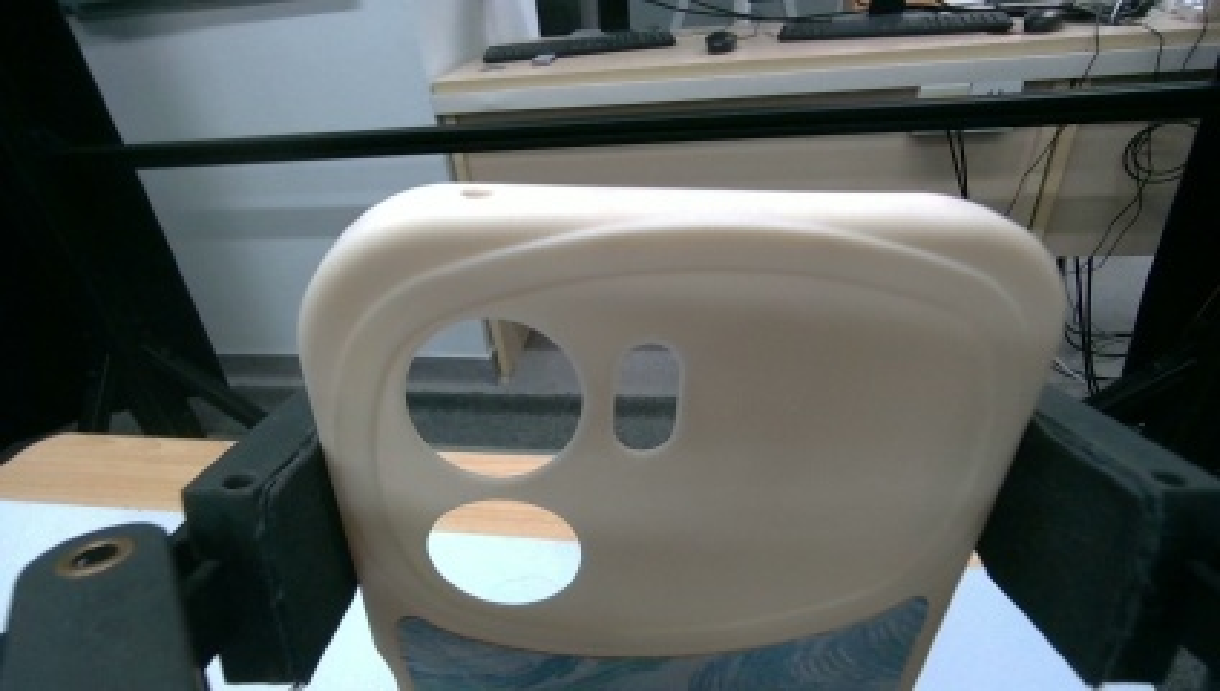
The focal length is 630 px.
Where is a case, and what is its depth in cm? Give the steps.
Pixel: (692, 476)
Opposite edges: (323, 437), (1017, 437)
Size in the image = 1017 − 323 = 694 px
Physical size ≈ 7.8 cm
Distance from the camera = focal length × physical size ÷ size in the image = 630 × 7.8 ÷ 694 = 7.1 cm
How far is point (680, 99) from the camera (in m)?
1.164
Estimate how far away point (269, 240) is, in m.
1.528
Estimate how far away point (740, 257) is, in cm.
6.2
